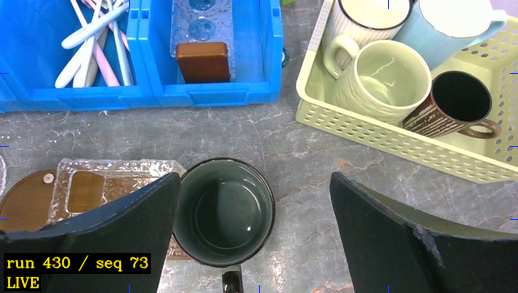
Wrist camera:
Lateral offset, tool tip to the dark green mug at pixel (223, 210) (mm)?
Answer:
37 left
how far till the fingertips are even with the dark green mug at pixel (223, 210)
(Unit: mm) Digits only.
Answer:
50
